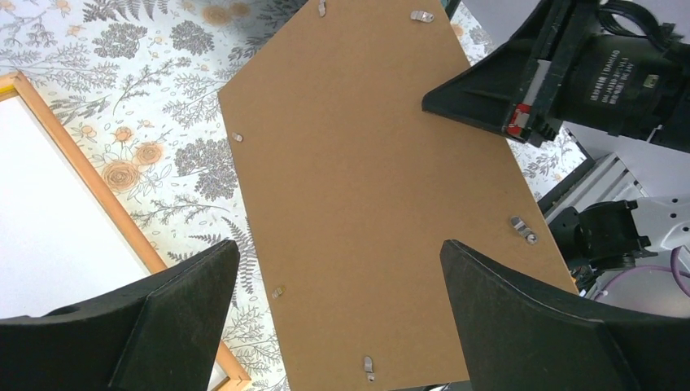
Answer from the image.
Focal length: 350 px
Moving forward 10 in along where it's aimed, does the hand stay short of the brown backing board at 374,179?
Answer: No.
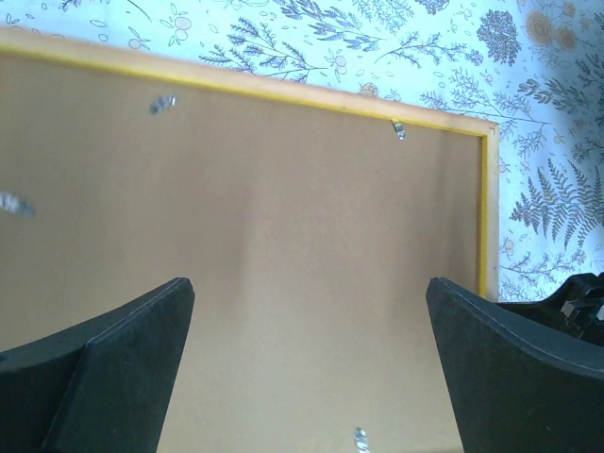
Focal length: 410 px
Moving forward 5 in along where it's aimed, does the hand stay short of the metal clip at 164,101?
Answer: Yes.
